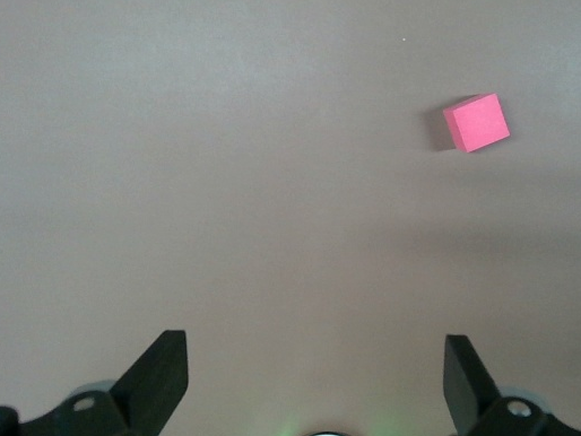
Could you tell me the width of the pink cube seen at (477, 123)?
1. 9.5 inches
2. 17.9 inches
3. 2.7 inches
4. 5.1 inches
3

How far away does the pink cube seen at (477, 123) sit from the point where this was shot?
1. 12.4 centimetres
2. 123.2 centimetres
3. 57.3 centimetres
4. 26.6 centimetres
3

